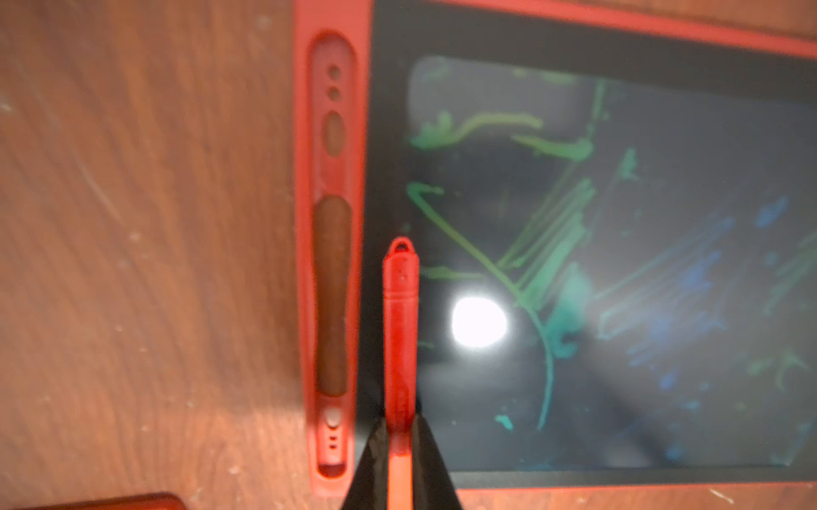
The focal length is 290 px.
How far does the camera sit from the red stylus (cm)?
about 7.8cm

How far does the camera sit from the writing tablet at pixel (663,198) (cm)?
about 7.5cm

Lateral offset, tool tip to the red stylus (cm)?
left: 0.1cm

How much should the hand move in the plane normal to the approach direction to point right at the writing tablet (cm)?
right: 6.8cm, then up: 6.8cm

